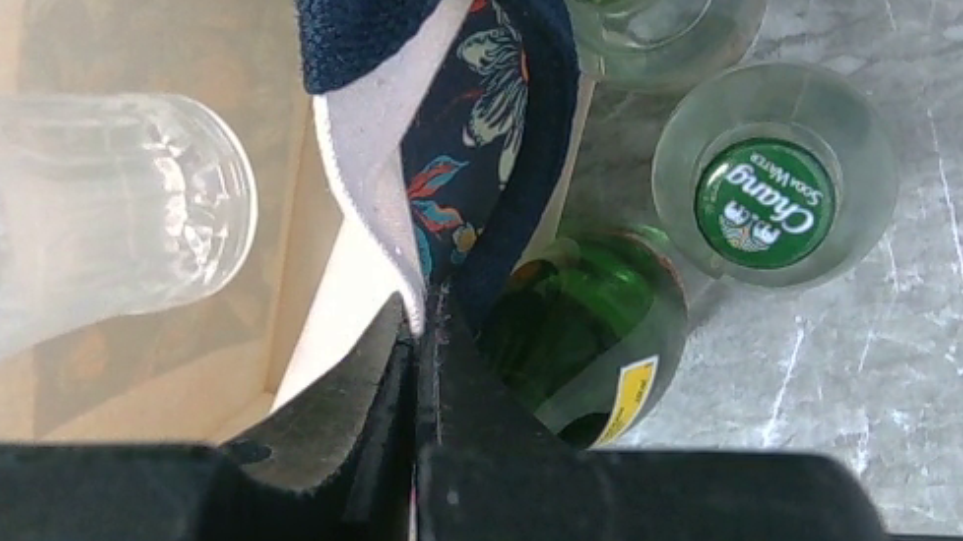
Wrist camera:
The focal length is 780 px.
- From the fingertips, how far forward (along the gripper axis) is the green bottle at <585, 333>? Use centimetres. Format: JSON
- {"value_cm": 4.3}
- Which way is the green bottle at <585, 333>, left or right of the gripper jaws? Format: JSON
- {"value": "right"}
